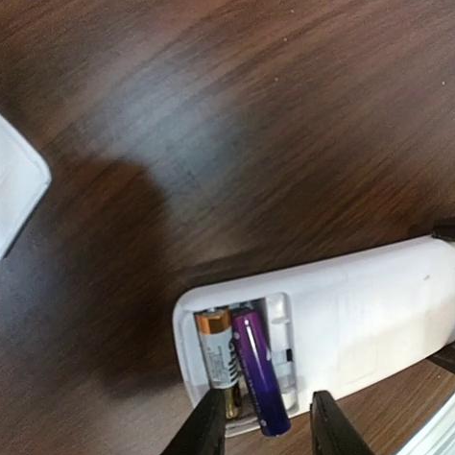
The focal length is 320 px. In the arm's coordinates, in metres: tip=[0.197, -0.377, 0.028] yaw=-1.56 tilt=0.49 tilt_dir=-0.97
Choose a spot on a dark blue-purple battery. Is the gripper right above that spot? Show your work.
Dark blue-purple battery: pixel (251, 347)
Where the gripper would land: (268, 404)
Error right in the picture ≈ -0.005 m
Error up in the picture ≈ 0.020 m
Picture right, in the arm's axes = (cos(yaw), sin(yaw)) = (cos(-1.56), sin(-1.56)) = (0.011, -1.000)
Picture up, in the arm's axes = (-sin(yaw), cos(yaw)) = (1.000, 0.011)
Move = error right × picture right + error up × picture up = -0.005 × (0.011, -1.000) + 0.020 × (1.000, 0.011) = (0.020, 0.005) m
Goal = tip + move = (0.197, -0.377) + (0.020, 0.005) = (0.217, -0.372) m
Distance to move = √(0.020² + 0.005²) = 0.021 m
Lined up (within 0.02 m)? 0.021 ≥ 0.02, so no
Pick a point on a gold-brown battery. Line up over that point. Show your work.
Gold-brown battery: pixel (214, 328)
Where the gripper would land: (268, 404)
Error right in the picture ≈ -0.015 m
Error up in the picture ≈ 0.027 m
Picture right, in the arm's axes = (cos(yaw), sin(yaw)) = (cos(-1.56), sin(-1.56)) = (0.011, -1.000)
Picture up, in the arm's axes = (-sin(yaw), cos(yaw)) = (1.000, 0.011)
Move = error right × picture right + error up × picture up = -0.015 × (0.011, -1.000) + 0.027 × (1.000, 0.011) = (0.027, 0.015) m
Goal = tip + move = (0.197, -0.377) + (0.027, 0.015) = (0.224, -0.362) m
Distance to move = √(0.027² + 0.015²) = 0.031 m
Lined up before the move (within 0.02 m)? 0.031 ≥ 0.02, so no
